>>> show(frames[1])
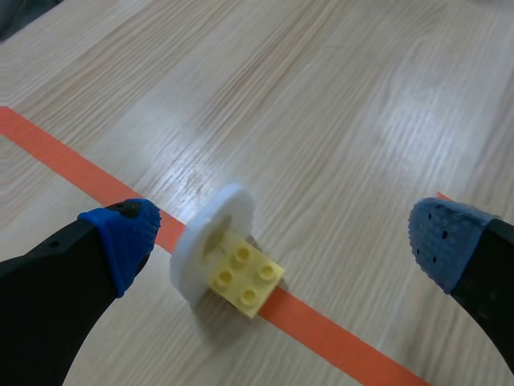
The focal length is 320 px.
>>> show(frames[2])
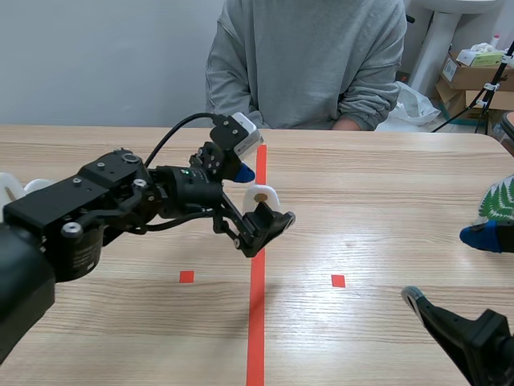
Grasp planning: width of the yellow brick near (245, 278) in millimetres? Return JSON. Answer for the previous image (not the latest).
{"value_mm": 34}

